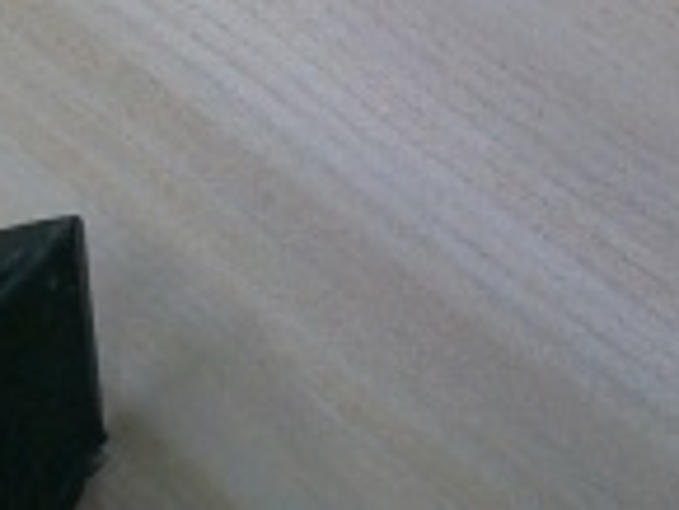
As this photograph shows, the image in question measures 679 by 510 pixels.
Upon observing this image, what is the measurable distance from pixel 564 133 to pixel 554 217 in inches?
0.41

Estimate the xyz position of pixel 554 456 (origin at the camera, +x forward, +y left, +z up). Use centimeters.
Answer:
(10.0, -2.1, -2.0)

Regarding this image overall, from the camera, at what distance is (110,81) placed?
12.2 cm

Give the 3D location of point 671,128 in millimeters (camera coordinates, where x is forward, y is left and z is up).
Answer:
(111, -38, 14)

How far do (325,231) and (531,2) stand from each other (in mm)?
38

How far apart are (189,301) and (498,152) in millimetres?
37

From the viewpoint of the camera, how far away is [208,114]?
0.12 meters

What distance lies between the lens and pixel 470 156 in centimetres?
11.3

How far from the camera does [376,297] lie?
108mm

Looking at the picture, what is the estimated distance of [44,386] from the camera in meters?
0.08

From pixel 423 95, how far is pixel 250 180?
0.071 feet

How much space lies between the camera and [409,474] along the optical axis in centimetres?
10.2

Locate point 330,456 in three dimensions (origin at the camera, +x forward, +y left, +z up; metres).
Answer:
(0.103, 0.000, -0.020)

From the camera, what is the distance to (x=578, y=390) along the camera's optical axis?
0.334ft

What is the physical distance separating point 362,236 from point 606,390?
3.1cm

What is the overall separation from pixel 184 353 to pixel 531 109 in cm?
4.6

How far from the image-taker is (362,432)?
10.4cm

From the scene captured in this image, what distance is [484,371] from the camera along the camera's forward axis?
0.10 metres
